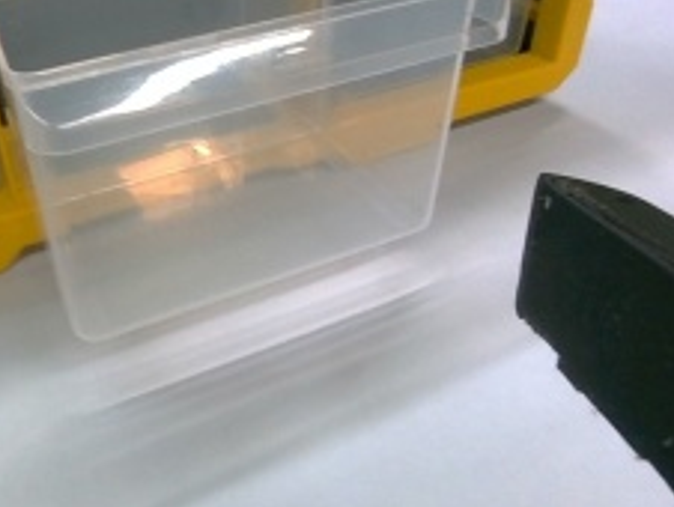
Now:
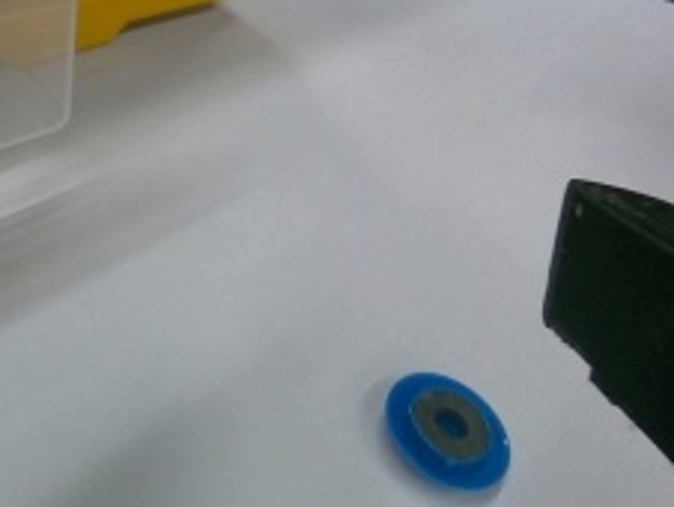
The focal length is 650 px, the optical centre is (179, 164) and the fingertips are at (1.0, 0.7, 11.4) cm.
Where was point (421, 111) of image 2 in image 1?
out of view
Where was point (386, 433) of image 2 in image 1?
out of view
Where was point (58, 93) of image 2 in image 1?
[414, 195]
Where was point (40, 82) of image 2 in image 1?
[389, 183]
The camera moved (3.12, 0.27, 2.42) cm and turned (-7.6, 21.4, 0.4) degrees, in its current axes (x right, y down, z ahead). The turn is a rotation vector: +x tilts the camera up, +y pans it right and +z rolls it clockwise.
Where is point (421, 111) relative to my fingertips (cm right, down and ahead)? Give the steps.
Same point in image 1: out of view, so can't triangulate
Estimated depth: about 27.3 cm
Right of the camera = (x - centre x) * depth / focal length = (421 - 179) * 27.3 / 650 = 10.2 cm
Down from the camera = (y - centre y) * depth / focal length = (111 - 164) * 27.3 / 650 = -2.2 cm
From the fingertips = (right, down, depth) - fingertips = (10.2, -2.2, 27.3) - (1.0, 0.7, 11.4) = (9.2, -2.9, 15.9) cm
If I closed now, would that point be between the fingertips? no
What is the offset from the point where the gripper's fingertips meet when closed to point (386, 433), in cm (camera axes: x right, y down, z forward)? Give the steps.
Same point in image 1: out of view, so can't triangulate
Estimated depth: about 15.6 cm
Right of the camera = (x - centre x) * depth / focal length = (386 - 179) * 15.6 / 650 = 5.0 cm
Down from the camera = (y - centre y) * depth / focal length = (433 - 164) * 15.6 / 650 = 6.5 cm
From the fingertips = (right, down, depth) - fingertips = (5.0, 6.5, 15.6) - (1.0, 0.7, 11.4) = (4.0, 5.8, 4.2) cm
If I closed now, would that point be between the fingertips? no
